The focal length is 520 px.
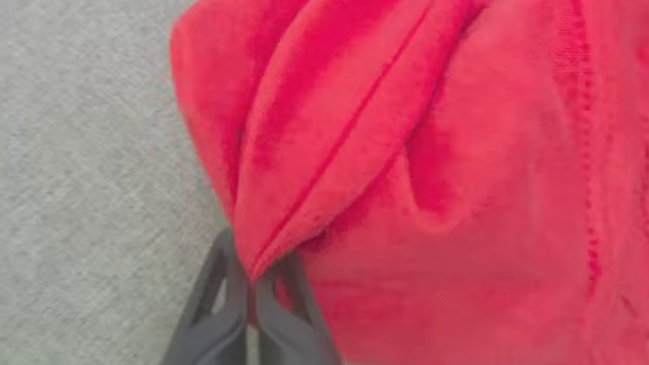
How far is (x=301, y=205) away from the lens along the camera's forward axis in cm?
9.3

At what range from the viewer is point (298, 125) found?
9.8 cm

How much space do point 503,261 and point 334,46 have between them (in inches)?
2.11

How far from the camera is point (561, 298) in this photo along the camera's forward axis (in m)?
0.11

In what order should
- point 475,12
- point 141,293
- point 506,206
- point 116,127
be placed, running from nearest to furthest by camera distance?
point 506,206 < point 475,12 < point 141,293 < point 116,127

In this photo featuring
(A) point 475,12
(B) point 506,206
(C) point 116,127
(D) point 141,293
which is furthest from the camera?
(C) point 116,127

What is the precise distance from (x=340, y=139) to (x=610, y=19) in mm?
61

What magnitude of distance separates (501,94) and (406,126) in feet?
0.06

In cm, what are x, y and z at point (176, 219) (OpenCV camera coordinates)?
(-4.6, 1.1, 15.9)

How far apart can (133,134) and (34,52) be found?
2.08 inches

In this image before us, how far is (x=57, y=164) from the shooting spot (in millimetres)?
163

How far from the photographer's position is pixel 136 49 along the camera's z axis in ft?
0.60

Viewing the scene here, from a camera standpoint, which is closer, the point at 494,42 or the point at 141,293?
the point at 494,42

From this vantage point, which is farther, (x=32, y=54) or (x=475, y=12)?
(x=32, y=54)

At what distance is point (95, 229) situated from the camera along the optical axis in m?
0.16

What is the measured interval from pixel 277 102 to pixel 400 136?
0.077ft

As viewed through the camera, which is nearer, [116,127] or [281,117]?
[281,117]

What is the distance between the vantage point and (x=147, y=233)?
0.514 feet

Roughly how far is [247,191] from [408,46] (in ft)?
0.14

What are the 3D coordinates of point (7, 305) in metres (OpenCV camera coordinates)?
(-0.094, 0.036, 0.145)

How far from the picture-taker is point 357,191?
0.09 m

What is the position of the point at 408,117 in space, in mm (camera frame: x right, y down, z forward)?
(15, -12, 99)

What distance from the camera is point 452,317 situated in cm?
11.0
